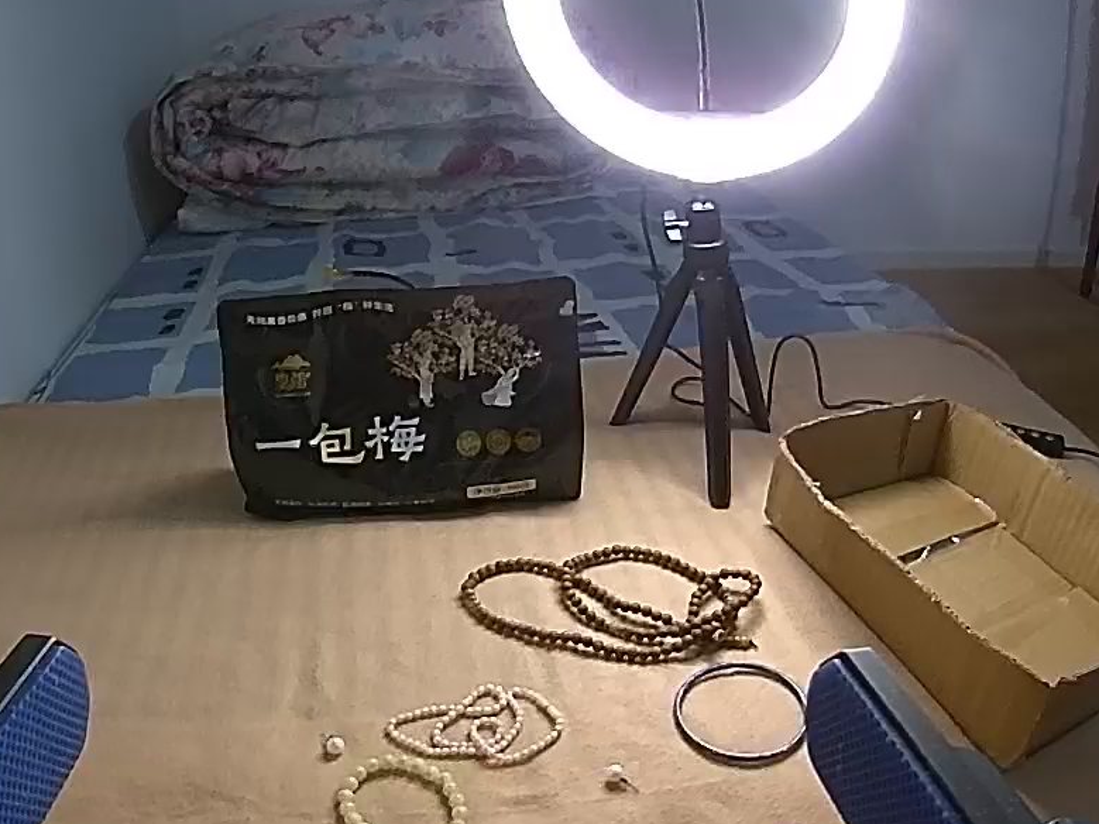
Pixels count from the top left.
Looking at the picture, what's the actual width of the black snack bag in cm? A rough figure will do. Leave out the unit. 15
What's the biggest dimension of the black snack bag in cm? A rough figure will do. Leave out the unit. 24
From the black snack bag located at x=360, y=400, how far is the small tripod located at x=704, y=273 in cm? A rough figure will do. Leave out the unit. 25
